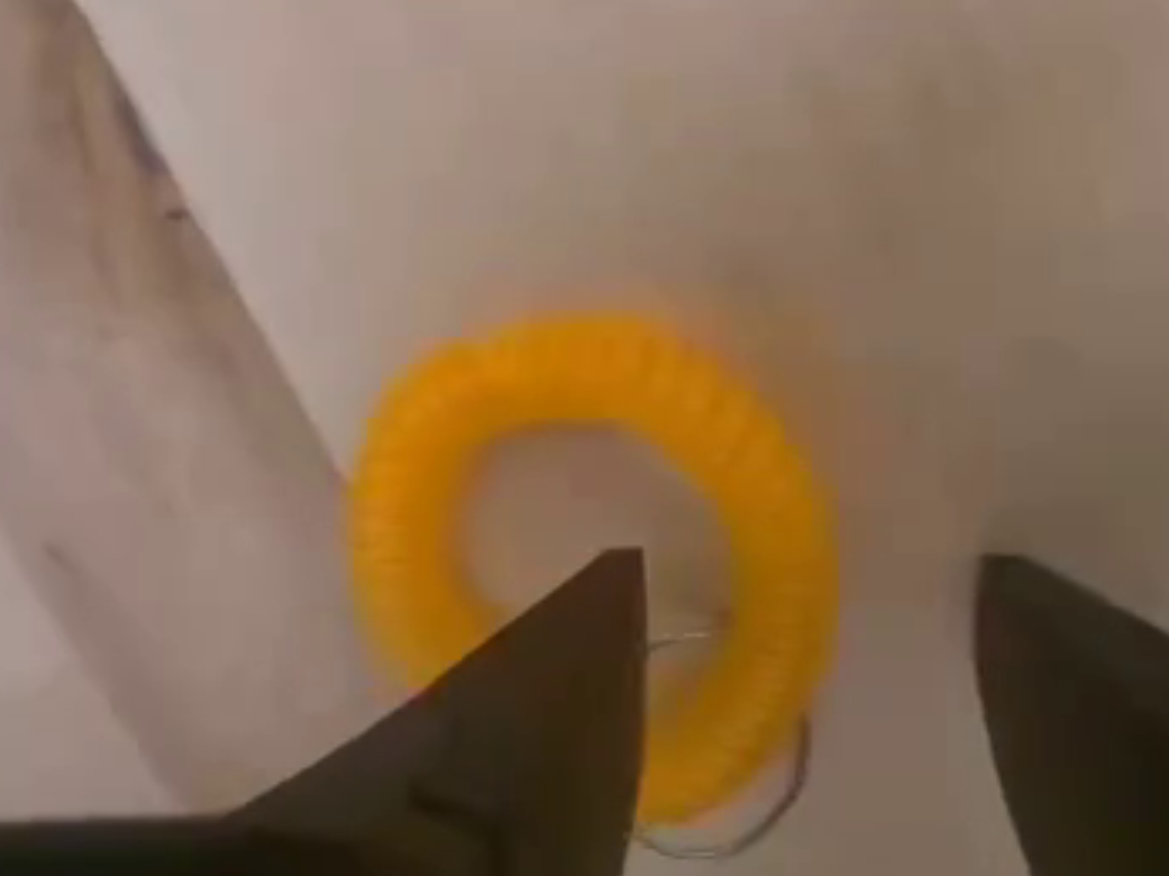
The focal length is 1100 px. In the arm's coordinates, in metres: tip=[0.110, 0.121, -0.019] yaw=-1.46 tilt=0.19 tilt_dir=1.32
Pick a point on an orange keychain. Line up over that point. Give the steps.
Orange keychain: pixel (779, 547)
Going straight down, the gripper lands at: (828, 597)
Gap right in the image ≈ -0.004 m
Gap up in the image ≈ 0.006 m
Image right, in the arm's axes = (cos(yaw), sin(yaw)) = (cos(-1.46), sin(-1.46)) = (0.111, -0.994)
Image up, in the arm's axes = (-sin(yaw), cos(yaw)) = (0.994, 0.111)
Move = gap right × image right + gap up × image up = -0.004 × (0.111, -0.994) + 0.006 × (0.994, 0.111) = (0.006, 0.005) m
Target = tip + move = (0.110, 0.121) + (0.006, 0.005) = (0.116, 0.126) m
Distance to move = √(0.006² + 0.005²) = 0.008 m
Lined up to begin with (within 0.02 m)? 0.008 < 0.02, so yes
